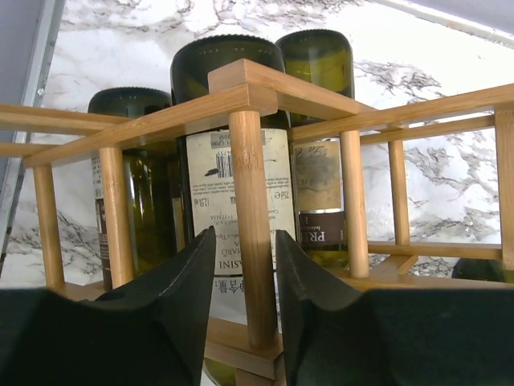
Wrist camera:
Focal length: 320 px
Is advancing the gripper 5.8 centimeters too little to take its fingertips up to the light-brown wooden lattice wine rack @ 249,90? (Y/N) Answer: N
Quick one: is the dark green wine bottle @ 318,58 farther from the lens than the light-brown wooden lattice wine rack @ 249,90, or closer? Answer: farther
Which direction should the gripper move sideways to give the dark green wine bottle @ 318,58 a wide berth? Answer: left
